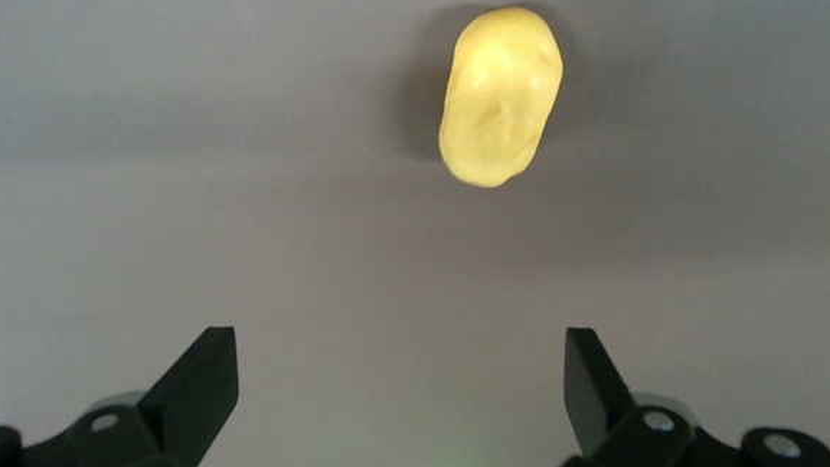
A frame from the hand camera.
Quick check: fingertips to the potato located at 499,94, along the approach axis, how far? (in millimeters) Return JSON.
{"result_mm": 110}
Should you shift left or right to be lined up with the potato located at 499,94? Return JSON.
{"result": "right"}
